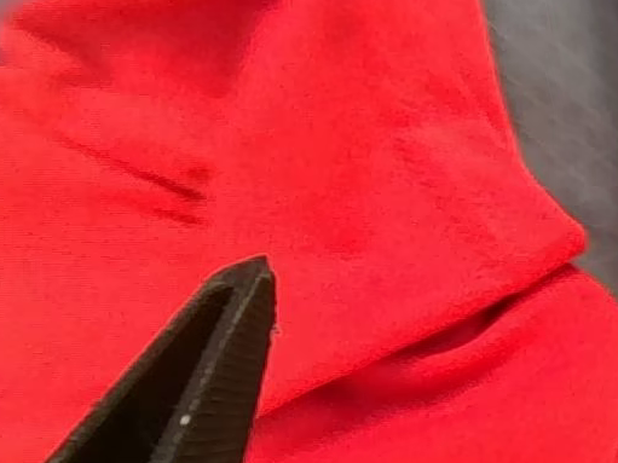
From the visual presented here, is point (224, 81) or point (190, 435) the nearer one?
point (190, 435)

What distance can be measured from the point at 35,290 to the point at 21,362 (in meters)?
0.015

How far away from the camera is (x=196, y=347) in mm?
99

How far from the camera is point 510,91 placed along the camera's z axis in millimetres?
181

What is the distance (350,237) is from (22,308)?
0.068 meters

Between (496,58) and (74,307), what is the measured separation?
0.108 m

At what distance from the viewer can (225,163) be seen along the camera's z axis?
17.7 cm

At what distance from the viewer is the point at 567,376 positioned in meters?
0.158

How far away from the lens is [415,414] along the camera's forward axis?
0.533ft

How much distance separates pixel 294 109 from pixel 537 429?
0.086 meters

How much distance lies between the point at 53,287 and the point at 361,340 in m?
0.065

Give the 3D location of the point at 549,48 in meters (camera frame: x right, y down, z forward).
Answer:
(0.056, -0.043, 0.180)

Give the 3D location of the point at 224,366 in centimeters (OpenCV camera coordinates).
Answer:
(-1.0, 1.6, 9.6)

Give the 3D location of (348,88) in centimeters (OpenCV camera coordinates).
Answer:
(0.9, -3.1, 17.6)

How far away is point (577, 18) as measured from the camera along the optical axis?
17.9 cm

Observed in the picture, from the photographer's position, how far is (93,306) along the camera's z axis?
0.172m

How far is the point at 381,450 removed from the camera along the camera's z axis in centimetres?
15.8

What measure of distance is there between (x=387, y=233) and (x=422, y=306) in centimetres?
1.9

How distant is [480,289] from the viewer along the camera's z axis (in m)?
0.159

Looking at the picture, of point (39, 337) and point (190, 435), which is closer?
point (190, 435)

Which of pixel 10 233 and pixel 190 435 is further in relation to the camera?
pixel 10 233
